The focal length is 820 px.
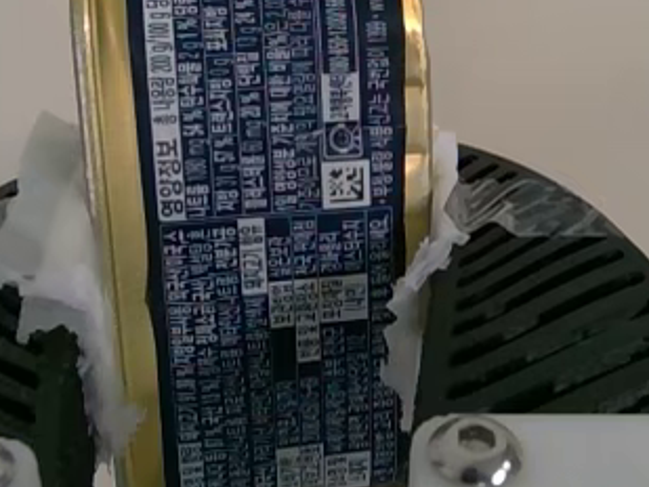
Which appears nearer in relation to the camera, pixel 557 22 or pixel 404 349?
pixel 404 349

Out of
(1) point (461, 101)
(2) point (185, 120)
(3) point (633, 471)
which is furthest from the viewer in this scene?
(1) point (461, 101)

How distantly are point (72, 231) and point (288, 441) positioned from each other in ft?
0.139

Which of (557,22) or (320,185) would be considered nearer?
(320,185)

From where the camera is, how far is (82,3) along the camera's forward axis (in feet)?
0.333

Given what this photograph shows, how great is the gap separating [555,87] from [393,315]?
228mm

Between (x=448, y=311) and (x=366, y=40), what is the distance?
0.122 feet

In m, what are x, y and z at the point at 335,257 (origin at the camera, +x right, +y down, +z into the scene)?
(0.001, 0.002, 0.112)

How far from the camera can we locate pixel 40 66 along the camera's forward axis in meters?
0.336

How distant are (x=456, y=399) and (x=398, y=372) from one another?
0.108 feet

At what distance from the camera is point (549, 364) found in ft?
0.287

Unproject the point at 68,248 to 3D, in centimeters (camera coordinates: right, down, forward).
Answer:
(-3.2, 0.1, 10.5)

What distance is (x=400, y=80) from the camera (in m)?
0.108

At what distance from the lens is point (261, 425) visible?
118 mm

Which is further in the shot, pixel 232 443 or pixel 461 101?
pixel 461 101

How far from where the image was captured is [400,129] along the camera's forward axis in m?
0.109

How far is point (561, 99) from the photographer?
315 millimetres

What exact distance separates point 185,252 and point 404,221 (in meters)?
0.030

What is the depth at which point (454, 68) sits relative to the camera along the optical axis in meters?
0.322

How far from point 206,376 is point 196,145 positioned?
1.25 inches

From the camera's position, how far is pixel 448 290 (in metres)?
0.100

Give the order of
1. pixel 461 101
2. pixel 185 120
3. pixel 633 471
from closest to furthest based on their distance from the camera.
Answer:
pixel 633 471
pixel 185 120
pixel 461 101

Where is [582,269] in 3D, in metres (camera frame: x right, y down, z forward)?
(0.032, 0.003, 0.102)
